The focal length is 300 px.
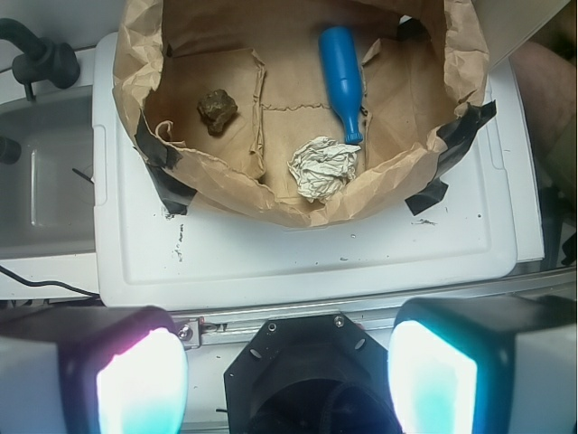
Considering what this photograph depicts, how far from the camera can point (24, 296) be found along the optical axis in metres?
0.290

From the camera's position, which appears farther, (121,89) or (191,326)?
(191,326)

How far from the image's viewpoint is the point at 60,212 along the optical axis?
0.300 meters

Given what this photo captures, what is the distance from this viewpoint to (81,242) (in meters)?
0.295

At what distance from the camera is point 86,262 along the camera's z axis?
290 millimetres

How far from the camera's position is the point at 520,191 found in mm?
271

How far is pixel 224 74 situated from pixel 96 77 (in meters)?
0.138

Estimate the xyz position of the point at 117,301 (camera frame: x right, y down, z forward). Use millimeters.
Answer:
(-151, 77, 281)

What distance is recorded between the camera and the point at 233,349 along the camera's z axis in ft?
0.906

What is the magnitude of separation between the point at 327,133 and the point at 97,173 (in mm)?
231

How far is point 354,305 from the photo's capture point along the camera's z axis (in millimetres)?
271

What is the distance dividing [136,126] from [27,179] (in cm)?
23.3

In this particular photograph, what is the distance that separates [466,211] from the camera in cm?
27.3

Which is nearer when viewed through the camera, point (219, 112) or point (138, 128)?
point (138, 128)

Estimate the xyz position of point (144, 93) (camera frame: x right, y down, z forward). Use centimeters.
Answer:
(-7.6, -7.5, 17.0)

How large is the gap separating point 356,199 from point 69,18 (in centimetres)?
33.3

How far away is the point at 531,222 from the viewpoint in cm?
26.8

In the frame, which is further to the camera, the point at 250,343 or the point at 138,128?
the point at 250,343

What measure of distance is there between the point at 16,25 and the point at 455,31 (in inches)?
14.15

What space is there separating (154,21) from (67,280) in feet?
0.833

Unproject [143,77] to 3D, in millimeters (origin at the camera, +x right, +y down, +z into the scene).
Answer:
(-82, -90, 180)
